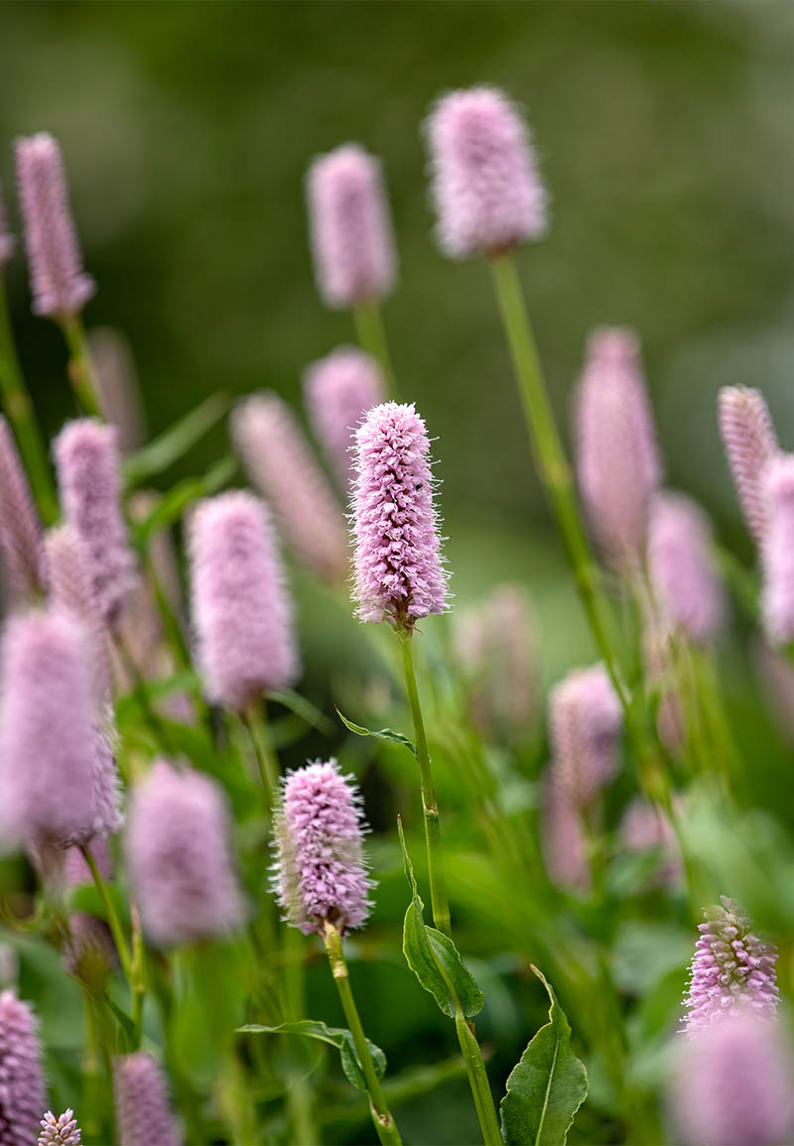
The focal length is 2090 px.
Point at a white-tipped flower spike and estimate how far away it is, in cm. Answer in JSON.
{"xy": [616, 445], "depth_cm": 74.5}
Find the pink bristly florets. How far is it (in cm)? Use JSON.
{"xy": [396, 519], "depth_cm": 50.5}
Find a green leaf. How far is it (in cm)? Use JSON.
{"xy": [437, 957], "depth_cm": 50.5}
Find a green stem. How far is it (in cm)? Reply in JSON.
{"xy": [427, 792], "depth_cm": 51.1}
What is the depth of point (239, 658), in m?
0.644
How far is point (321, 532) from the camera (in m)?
0.825
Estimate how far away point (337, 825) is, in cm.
50.6
